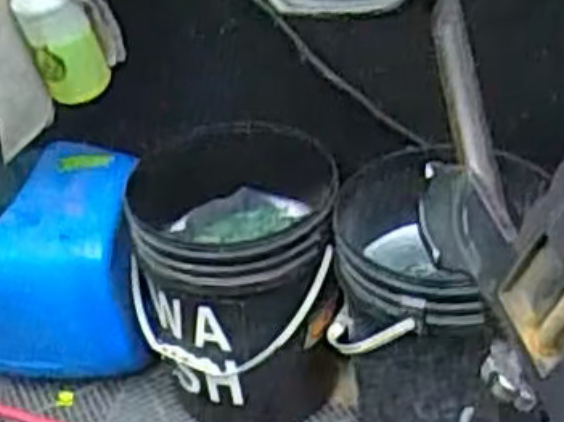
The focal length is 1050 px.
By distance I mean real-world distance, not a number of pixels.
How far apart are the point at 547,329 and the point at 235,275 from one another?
1.172 metres

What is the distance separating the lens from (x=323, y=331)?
4.863ft

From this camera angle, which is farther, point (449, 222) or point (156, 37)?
point (156, 37)

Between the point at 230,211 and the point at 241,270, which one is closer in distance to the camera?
the point at 241,270

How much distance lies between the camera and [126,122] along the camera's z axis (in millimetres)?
1599

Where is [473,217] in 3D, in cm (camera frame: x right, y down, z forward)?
(4.6, 0.1, 25.1)

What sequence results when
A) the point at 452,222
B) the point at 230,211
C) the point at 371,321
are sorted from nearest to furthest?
the point at 452,222 < the point at 371,321 < the point at 230,211

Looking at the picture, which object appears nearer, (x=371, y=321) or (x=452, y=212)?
(x=452, y=212)

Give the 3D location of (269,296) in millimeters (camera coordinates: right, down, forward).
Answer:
(-17, 113, 1392)

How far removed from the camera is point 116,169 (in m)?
1.542

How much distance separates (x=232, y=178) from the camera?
1.579 m

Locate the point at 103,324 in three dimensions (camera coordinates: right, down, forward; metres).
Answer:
(-0.263, 0.168, 1.544)

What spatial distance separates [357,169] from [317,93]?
124mm

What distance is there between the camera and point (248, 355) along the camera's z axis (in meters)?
1.426

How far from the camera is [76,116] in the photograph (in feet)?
5.191

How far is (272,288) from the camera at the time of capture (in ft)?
4.555

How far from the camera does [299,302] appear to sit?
54.68 inches

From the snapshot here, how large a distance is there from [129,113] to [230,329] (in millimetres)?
391

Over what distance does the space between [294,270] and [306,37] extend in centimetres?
33.2

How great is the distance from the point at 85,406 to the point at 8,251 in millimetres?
304

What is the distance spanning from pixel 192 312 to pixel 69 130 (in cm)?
38.3

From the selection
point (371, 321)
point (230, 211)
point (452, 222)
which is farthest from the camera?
point (230, 211)

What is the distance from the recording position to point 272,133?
154.3 centimetres
